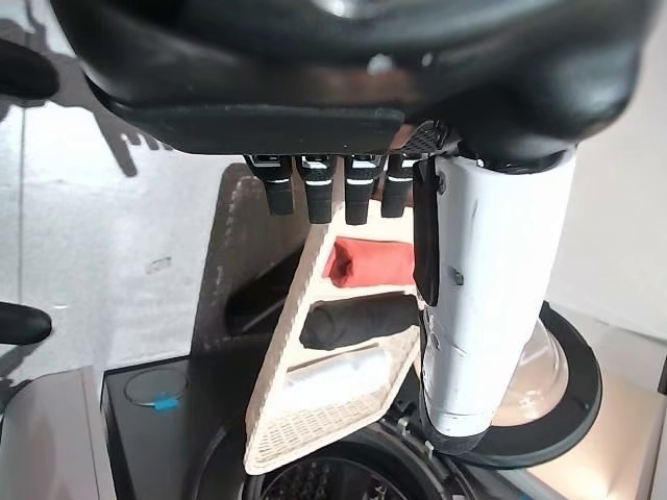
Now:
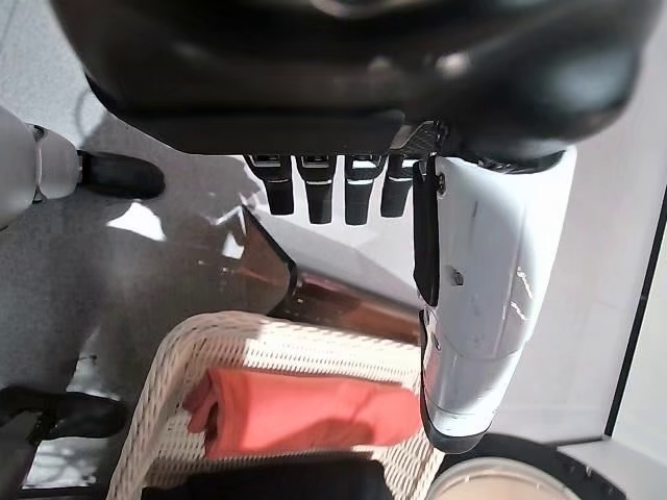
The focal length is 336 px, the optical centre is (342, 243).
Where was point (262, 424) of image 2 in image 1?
[367, 259]
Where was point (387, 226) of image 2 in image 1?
hidden
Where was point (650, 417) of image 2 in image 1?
[554, 268]
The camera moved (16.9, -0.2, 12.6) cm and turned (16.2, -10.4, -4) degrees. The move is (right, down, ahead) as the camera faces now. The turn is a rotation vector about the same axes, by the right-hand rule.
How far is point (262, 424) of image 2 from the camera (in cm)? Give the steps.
Match in image 1: (367, 259)
Lens distortion: small
Without the rotation = (367, 259) rotated by (-16.2, 10.4, 4) degrees = (429, 365)
Parallax in x = 429 - 262 = 167 px
Pixels from centre = 429 - 342 = 87 px
Depth = (focal length * move right - pixels from centre * move ahead) / parallax = (336 * 16.9 - 87 * 12.6) / 167 = (5678.4 - 1096.2) / 167 = 4582.2 / 167 = 27.4 cm
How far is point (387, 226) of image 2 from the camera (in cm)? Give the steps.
Match in image 1: hidden, so can't triangulate
Estimated depth ≈ 75.1 cm
